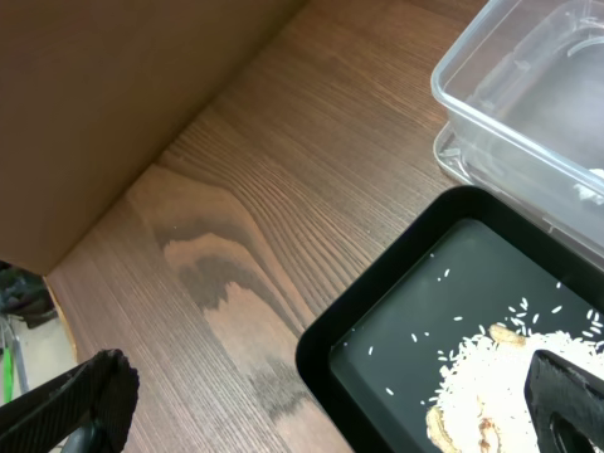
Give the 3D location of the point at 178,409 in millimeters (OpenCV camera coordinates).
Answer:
(-111, 165, 374)

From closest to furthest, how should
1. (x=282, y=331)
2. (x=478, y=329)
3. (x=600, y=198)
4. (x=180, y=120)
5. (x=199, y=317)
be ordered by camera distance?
1. (x=600, y=198)
2. (x=478, y=329)
3. (x=282, y=331)
4. (x=199, y=317)
5. (x=180, y=120)

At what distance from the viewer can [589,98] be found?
310 millimetres

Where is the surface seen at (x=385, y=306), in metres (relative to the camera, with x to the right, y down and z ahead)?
(0.067, 0.063, 0.320)

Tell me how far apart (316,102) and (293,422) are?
0.311 meters

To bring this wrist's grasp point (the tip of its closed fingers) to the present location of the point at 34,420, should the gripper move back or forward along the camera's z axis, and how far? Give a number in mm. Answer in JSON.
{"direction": "back", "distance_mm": 27}

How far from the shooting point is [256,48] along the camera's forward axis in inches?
20.22

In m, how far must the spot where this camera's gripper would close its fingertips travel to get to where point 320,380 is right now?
0.223

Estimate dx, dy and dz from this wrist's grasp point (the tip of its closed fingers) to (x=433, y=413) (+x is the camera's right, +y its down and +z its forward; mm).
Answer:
(86, 96, 182)

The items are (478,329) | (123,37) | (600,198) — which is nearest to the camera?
(600,198)

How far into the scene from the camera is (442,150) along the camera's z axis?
0.349 metres

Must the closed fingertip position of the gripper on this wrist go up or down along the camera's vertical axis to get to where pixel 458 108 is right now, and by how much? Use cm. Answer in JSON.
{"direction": "up", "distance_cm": 10.6}

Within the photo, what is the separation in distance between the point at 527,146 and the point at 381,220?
0.150 metres

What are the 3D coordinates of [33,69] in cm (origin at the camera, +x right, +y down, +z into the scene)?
(-25.3, -14.8, 40.3)

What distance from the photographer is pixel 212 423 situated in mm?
354

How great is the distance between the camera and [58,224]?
49.8 cm

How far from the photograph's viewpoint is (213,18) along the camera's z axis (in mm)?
468

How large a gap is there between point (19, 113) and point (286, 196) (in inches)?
10.69

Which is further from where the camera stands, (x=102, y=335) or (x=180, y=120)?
(x=180, y=120)

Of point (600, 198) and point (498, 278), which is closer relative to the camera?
point (600, 198)

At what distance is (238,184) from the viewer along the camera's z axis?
442 millimetres

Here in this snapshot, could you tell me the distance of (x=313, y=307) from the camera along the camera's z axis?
0.351 metres

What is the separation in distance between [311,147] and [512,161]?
0.210 m

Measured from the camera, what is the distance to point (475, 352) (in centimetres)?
27.9

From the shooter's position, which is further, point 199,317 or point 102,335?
point 102,335

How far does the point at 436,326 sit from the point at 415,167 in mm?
141

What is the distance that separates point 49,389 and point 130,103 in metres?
0.452
